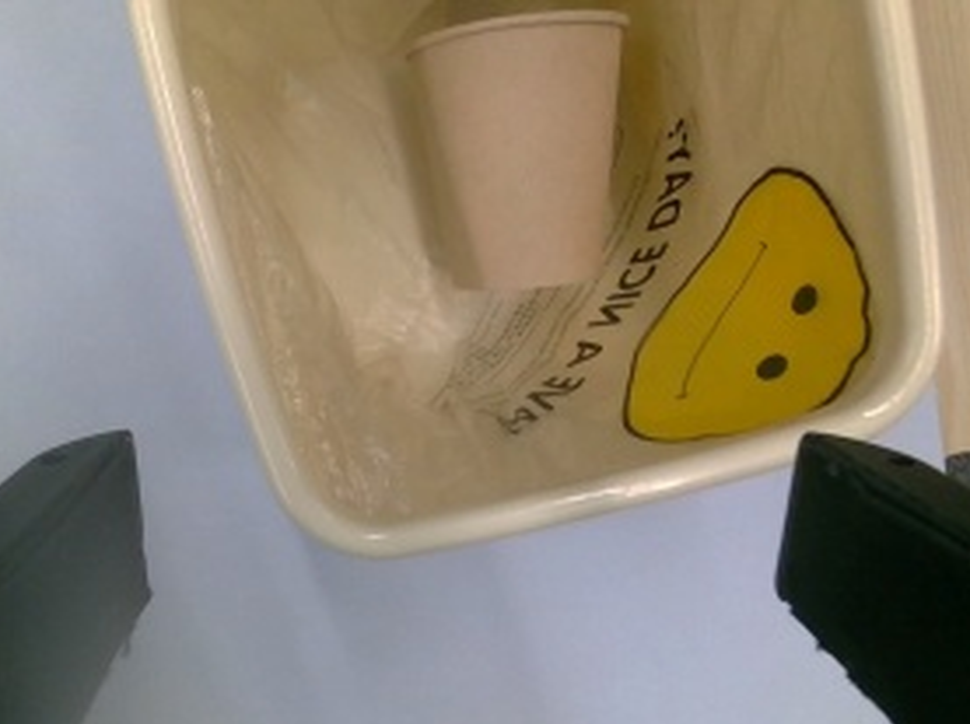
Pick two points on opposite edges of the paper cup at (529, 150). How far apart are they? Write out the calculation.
Real size ≈ 6.4 cm
Opposite edges: (432, 150), (611, 150)
Size in pixels = 611 - 432 = 179 px
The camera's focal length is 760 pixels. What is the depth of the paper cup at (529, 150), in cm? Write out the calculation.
Depth = focal length * real size / size in pixels = 760 * 6.4 / 179 = 27.2 cm
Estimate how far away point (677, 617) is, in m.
0.339
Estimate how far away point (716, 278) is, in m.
0.235
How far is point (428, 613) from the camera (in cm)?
33.9
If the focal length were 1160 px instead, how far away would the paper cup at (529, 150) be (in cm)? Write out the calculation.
Depth = focal length * real size / size in pixels = 1160 * 6.4 / 179 = 41.5 cm
